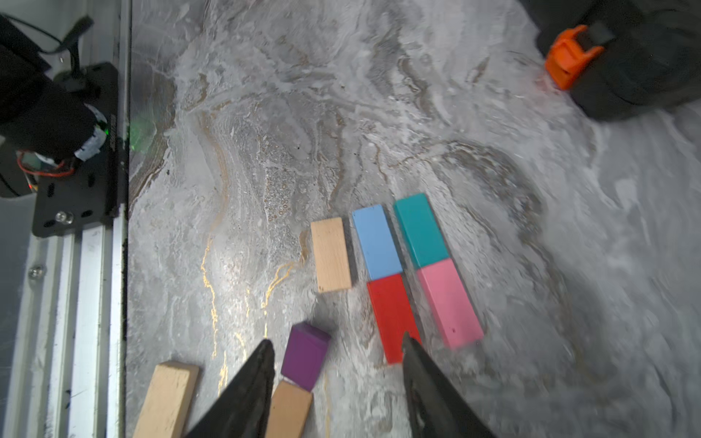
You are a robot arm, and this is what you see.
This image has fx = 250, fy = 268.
What distance is the teal block located at column 422, row 234 from the camera at? Use m. Reply in plain English.
It's 0.217 m away.
Wider than 0.017 m? I mean the teal block located at column 422, row 234. True or false?
true
Jaw opening for the plain wood block located at column 327, row 230? Use m. Reply in plain English.
Close to 0.029 m.
The light-blue block located at column 383, row 263 less wide than 0.07 m? True or false?
true
